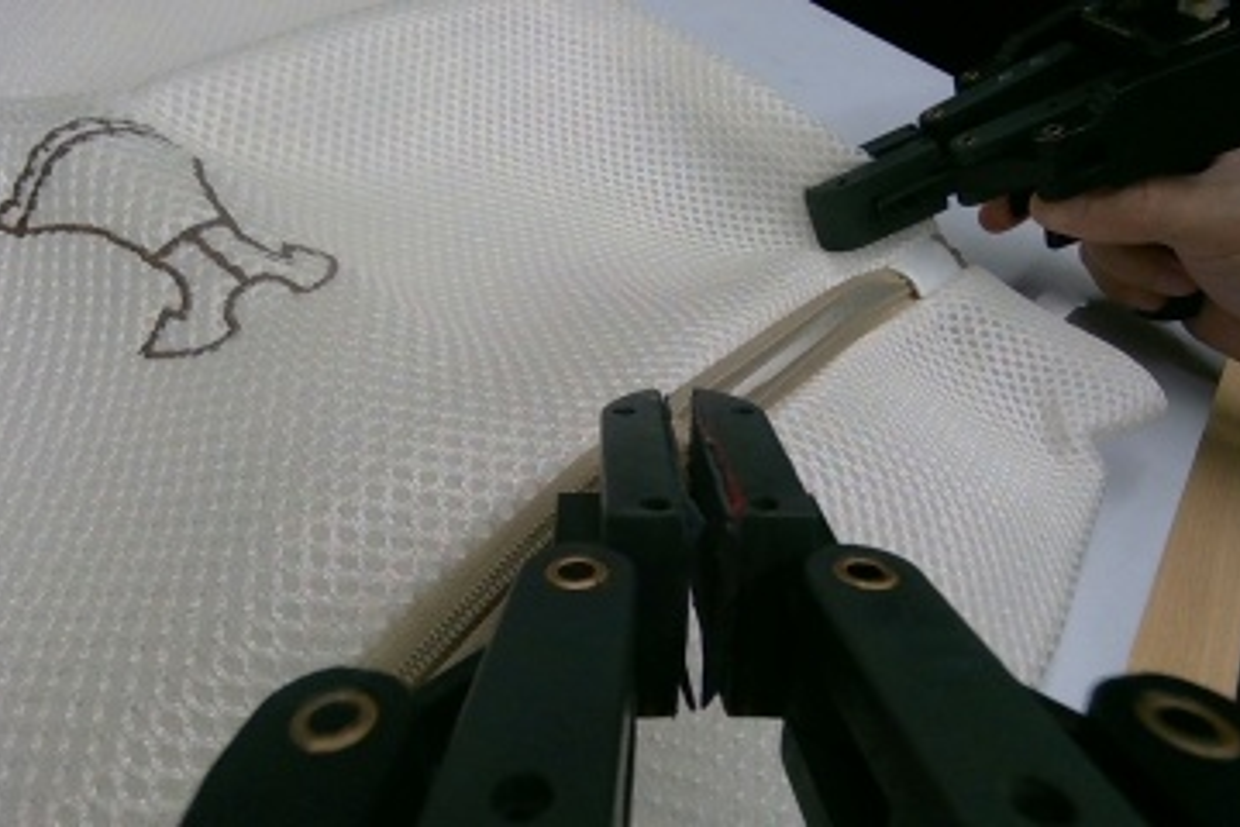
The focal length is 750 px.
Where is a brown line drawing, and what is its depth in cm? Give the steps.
Position in the image: (215, 260)
Edges: (28, 154), (235, 303)
Span in the image = √((235 - 28)² + (303 - 154)²) = 255 px
Physical span ≈ 6.7 cm
Distance = focal length × physical span / span in the image = 750 × 6.7 / 255 = 19.7 cm
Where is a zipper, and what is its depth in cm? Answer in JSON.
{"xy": [793, 349], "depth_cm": 19.8}
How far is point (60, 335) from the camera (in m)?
0.179
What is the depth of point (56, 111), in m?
0.206
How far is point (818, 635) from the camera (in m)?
0.068
